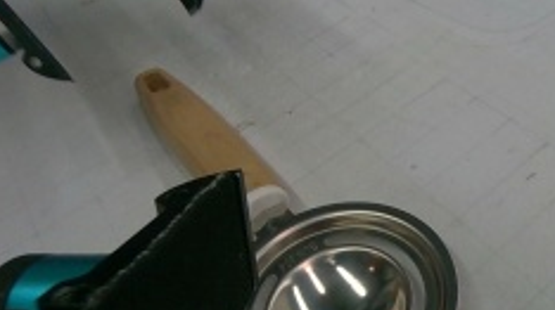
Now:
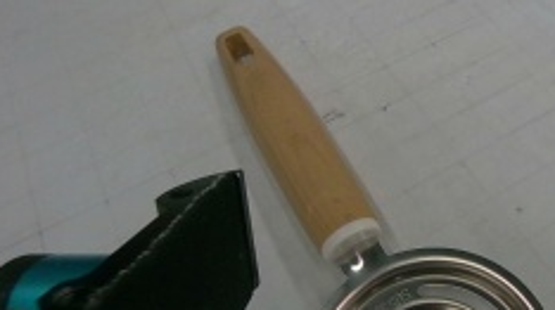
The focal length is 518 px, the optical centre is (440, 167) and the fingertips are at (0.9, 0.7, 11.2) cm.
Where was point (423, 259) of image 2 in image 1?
[328, 215]
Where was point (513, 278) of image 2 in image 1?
[410, 217]
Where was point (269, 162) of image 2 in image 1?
[190, 169]
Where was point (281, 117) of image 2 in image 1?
[196, 124]
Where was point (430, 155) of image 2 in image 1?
[333, 139]
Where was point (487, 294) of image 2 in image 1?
[387, 234]
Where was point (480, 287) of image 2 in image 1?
[381, 230]
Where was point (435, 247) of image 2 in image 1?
[338, 202]
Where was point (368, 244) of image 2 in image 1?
[278, 212]
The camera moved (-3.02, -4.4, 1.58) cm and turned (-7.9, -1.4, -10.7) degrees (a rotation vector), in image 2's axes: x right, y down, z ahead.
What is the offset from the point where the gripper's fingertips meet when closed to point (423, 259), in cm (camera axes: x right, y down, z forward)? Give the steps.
Same point in image 1: (328, 215)
Lens distortion: small
Corrected for the turn = (328, 215) rotated by (7.9, 1.4, 10.7) degrees = (341, 123)
Shift in y = 123 − 259 = -136 px
Pixels from centre = 123 − 167 = -44 px
Depth = (focal length × move down − pixels from centre × move ahead) ÷ shift = (518 × (-4.4) − (-44) × 1.58) ÷ (-136) = (-2279.2 − (-69.52)) ÷ (-136) = -2209.68 ÷ (-136) = 16.2 cm
Right of the camera = (x − centre x) × depth ÷ focal length = (423 − 440) × 16.2 ÷ 518 = -0.5 cm
Down from the camera = (y − centre y) × depth ÷ focal length = (259 − 167) × 16.2 ÷ 518 = 2.9 cm
Offset = (right, down, depth) − fingertips = (-0.5, 2.9, 16.2) − (0.9, 0.7, 11.2) = (-1.4, 2.2, 5.0) cm
If I closed now, would that point be between the fingertips? no
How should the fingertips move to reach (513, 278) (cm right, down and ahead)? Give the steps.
Same point in image 1: (410, 217)
Lens distortion: small
Corrected for the turn = (410, 217) rotated by (7.9, 1.4, 10.7) degrees = (421, 141)
Shift in y = 141 − 278 = -137 px
Pixels from centre = 141 − 167 = -26 px
Depth = (focal length × move down − pixels from centre × move ahead) ÷ shift = (518 × (-4.4) − (-26) × 1.58) ÷ (-137) = (-2279.2 − (-41.08)) ÷ (-137) = -2238.12 ÷ (-137) = 16.3 cm
Right of the camera = (x − centre x) × depth ÷ focal length = (513 − 440) × 16.3 ÷ 518 = 2.3 cm
Down from the camera = (y − centre y) × depth ÷ focal length = (278 − 167) × 16.3 ÷ 518 = 3.5 cm
Offset = (right, down, depth) − fingertips = (2.3, 3.5, 16.3) − (0.9, 0.7, 11.2) = (1.4, 2.8, 5.1) cm
If I closed now, would that point be between the fingertips? no
